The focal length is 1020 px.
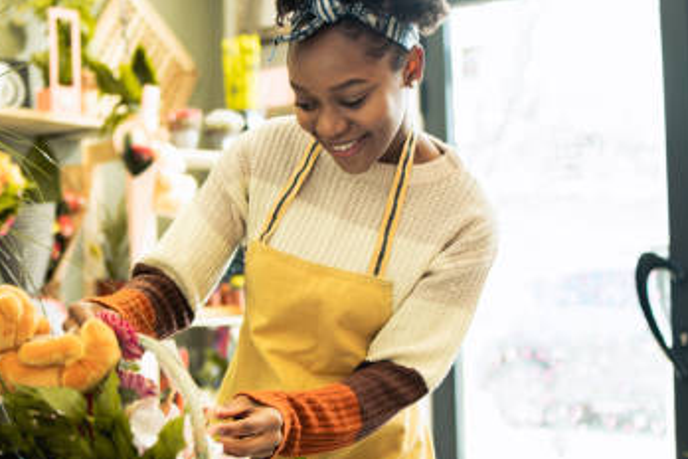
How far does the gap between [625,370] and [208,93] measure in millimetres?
1981

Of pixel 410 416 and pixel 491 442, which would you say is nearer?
pixel 410 416

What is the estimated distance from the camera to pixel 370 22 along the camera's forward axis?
1326 millimetres

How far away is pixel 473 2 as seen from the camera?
12.2 ft

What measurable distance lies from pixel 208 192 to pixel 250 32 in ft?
8.77

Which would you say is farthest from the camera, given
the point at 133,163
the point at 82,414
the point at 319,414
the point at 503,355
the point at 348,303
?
the point at 503,355

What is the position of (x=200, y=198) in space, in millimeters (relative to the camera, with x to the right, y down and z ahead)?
(-221, -47, 1561)

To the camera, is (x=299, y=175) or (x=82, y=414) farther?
(x=299, y=175)

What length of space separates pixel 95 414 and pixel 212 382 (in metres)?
2.83

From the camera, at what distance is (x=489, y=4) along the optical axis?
12.2 ft

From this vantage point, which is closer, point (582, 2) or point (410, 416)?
point (410, 416)

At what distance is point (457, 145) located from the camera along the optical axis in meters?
3.78

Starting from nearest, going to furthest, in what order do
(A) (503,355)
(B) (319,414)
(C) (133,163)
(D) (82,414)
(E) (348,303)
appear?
1. (D) (82,414)
2. (B) (319,414)
3. (E) (348,303)
4. (C) (133,163)
5. (A) (503,355)

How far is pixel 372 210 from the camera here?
4.91 feet

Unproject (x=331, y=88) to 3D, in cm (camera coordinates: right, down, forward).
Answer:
(-2, -18, 134)

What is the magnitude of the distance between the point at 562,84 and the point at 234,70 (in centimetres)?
113

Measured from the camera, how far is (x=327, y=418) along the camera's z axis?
48.1 inches

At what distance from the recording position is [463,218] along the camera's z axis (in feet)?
4.75

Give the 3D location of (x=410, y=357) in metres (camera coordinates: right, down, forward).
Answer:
(0.09, 0.17, 1.36)

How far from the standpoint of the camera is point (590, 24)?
3.54 metres

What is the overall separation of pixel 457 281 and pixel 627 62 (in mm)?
2281

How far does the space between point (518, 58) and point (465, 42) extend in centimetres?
22

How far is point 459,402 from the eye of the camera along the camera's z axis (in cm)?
366
